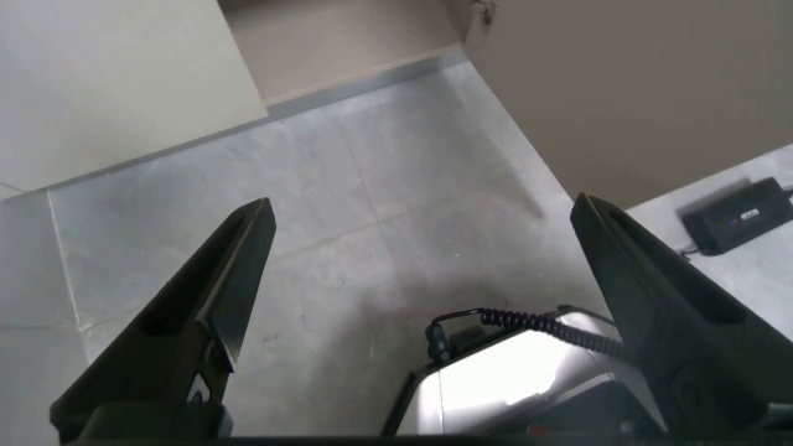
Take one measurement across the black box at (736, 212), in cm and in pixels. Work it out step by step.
True size ≈ 9.1 cm
Opposite edges: (729, 194), (749, 240)
Size in pixels = √((749 - 729)² + (240 - 194)²) = 50 px
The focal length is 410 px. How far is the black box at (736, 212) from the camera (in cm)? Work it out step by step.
Depth = focal length × true size / size in pixels = 410 × 9.1 / 50 = 74.6 cm
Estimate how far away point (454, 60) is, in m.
0.727
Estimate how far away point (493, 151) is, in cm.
76.7
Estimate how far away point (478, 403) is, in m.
0.488
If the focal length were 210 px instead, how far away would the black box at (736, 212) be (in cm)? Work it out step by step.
Depth = focal length × true size / size in pixels = 210 × 9.1 / 50 = 38.2 cm
